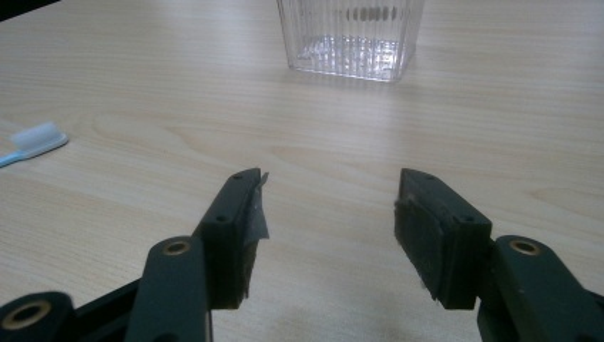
Q: Depth estimate for the spot at pixel [232, 252], please.
A: 7.1 cm
Q: Report the depth value at the spot at pixel [527, 143].
A: 17.3 cm
Q: The spot at pixel [227, 190] — depth?
A: 8.7 cm
Q: Estimate depth: the spot at pixel [412, 50].
A: 26.4 cm
